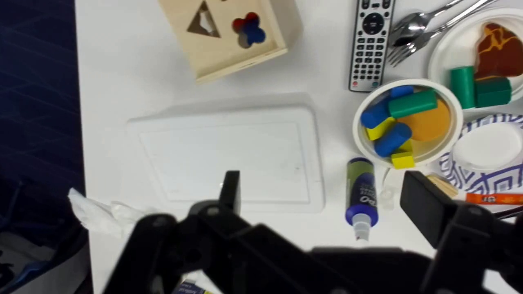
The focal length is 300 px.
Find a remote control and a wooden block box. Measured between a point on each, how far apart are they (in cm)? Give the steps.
Remote control: pixel (371, 40), depth ≈ 44.8 cm
Wooden block box: pixel (220, 53), depth ≈ 39.9 cm
Difference in the image plane ≈ 22.0 cm
Depth difference = 44.8 - 39.9 = 4.9 cm
Straight-line distance = sqrt(difference in the image plane^2 + depth difference^2) = sqrt(22.0^2 + 4.9^2) = 22.5 cm
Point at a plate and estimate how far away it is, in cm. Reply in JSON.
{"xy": [482, 164], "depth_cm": 51.1}
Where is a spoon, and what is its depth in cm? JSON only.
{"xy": [409, 29], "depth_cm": 43.2}
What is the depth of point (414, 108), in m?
0.439
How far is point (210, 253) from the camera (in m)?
0.116
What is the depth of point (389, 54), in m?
0.462
